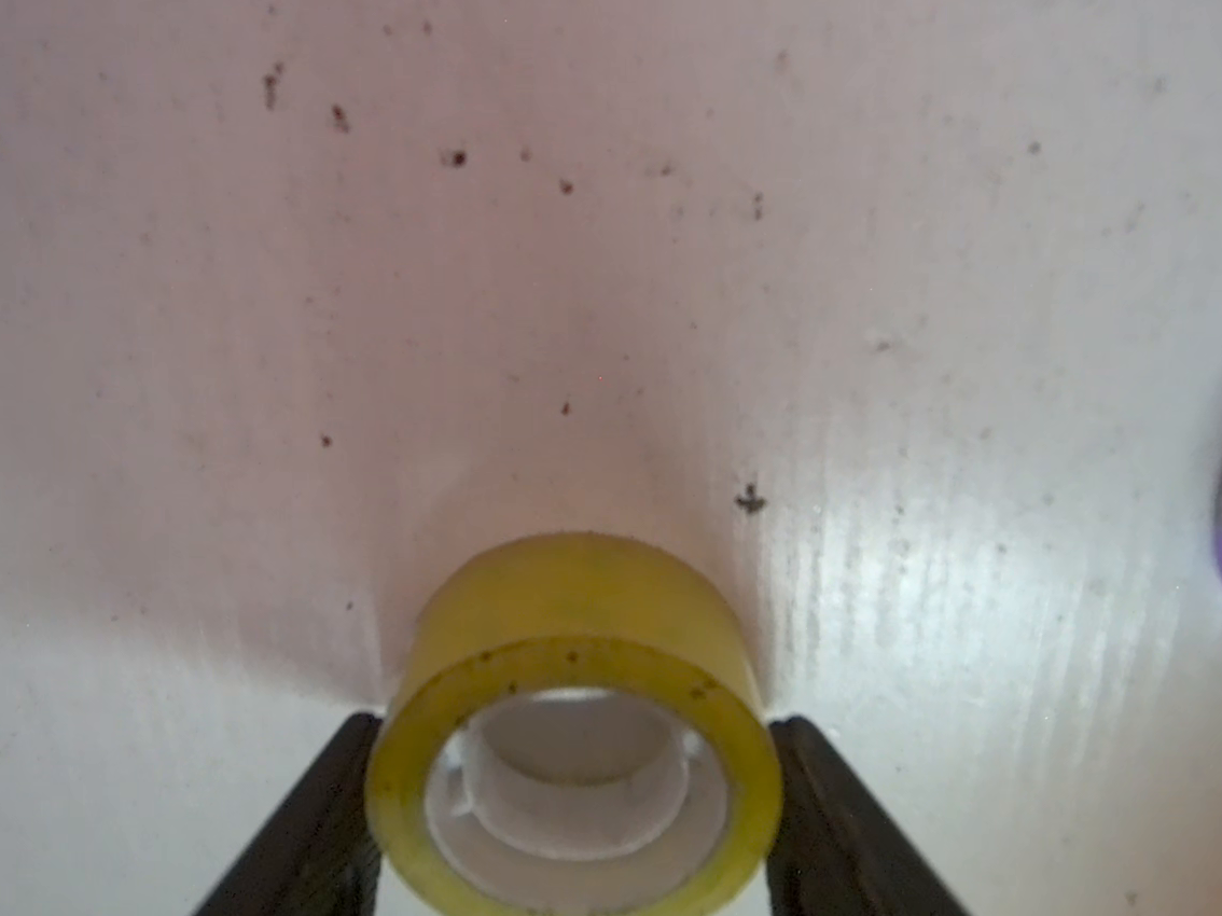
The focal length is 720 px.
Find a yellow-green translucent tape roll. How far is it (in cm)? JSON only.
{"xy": [621, 802], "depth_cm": 9.9}
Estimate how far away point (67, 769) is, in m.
0.108
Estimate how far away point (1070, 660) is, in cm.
9.9
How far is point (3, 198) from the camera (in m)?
0.080
